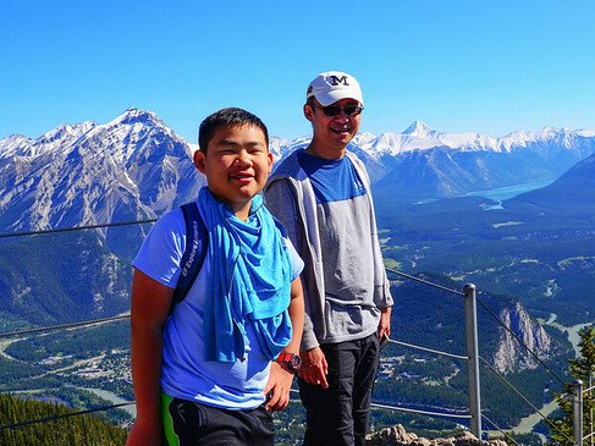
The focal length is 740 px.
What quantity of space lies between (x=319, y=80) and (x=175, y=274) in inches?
49.9

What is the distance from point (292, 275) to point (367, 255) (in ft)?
2.17

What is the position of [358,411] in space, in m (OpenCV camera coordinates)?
(0.27, 0.84, 3.29)

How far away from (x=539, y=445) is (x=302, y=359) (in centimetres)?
7949

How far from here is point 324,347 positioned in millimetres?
2968

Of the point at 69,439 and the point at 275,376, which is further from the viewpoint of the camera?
the point at 69,439

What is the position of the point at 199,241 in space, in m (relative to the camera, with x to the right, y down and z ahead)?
(-0.28, 0.05, 2.14)

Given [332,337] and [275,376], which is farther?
[332,337]

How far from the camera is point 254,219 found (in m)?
2.35

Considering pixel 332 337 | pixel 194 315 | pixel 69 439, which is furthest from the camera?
pixel 69 439

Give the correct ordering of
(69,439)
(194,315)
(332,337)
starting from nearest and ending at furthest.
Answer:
(194,315)
(332,337)
(69,439)

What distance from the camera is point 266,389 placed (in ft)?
7.82

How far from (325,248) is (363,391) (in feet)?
2.37

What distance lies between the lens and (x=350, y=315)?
3.01 meters

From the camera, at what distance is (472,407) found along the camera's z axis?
407cm

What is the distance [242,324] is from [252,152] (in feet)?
1.75

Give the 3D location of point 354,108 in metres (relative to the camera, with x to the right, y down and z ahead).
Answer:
(0.23, -0.47, 3.02)

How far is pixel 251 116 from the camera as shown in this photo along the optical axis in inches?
92.0

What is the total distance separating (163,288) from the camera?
2097mm

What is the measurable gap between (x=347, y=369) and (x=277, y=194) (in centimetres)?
77

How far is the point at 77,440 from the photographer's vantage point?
13470 mm

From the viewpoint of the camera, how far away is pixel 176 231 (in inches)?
83.1

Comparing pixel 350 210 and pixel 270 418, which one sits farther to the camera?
pixel 350 210
